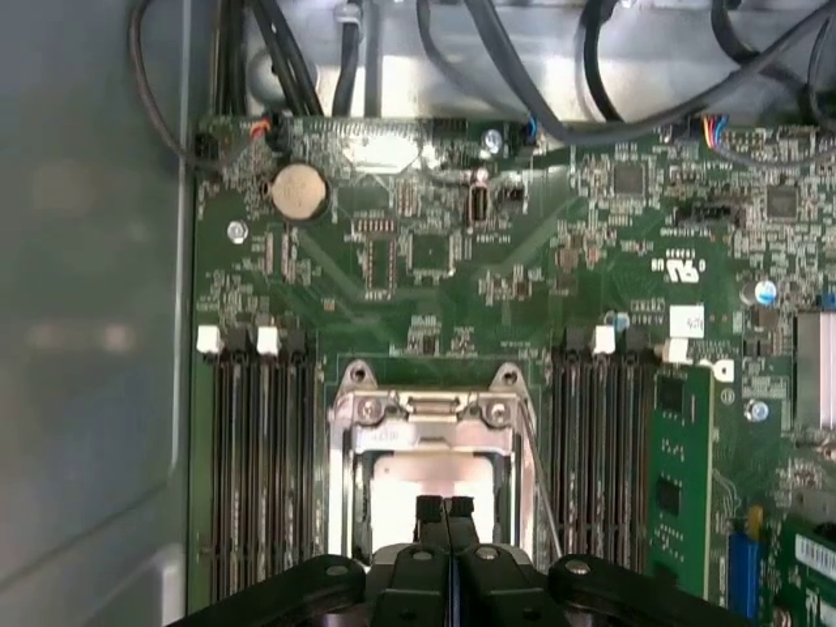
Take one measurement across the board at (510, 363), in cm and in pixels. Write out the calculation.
Real span ≈ 22.4 cm
Endpoints: (195, 363), (796, 363)
Apparent span = 796 − 195 = 601 px
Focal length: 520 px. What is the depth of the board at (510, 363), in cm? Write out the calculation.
Depth = focal length × real span ÷ apparent span = 520 × 22.4 ÷ 601 = 19.4 cm
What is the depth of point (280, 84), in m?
0.208
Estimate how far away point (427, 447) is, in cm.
18.4
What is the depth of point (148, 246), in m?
0.166
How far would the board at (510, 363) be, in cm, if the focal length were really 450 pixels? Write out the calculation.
Depth = focal length × real span ÷ apparent span = 450 × 22.4 ÷ 601 = 16.8 cm
